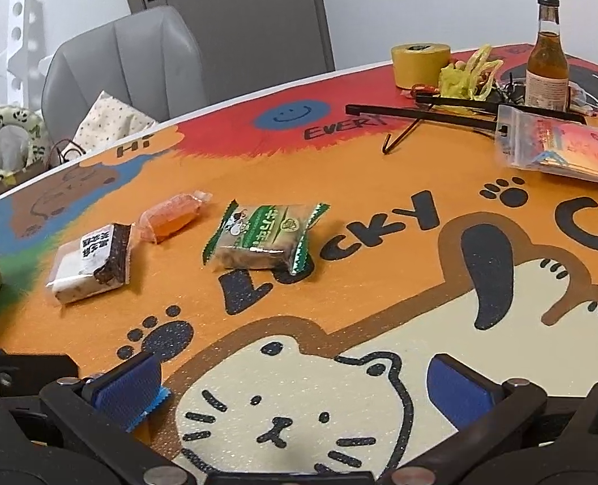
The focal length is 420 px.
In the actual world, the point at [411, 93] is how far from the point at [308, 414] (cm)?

40.8 centimeters

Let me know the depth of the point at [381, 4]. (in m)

Somewhere near 1.290 meters.

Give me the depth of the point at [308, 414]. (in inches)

About 7.8 inches from the camera.

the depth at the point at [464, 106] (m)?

The camera is 0.426 meters from the point at [464, 106].

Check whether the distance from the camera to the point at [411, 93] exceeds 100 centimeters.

no

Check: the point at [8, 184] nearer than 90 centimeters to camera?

no

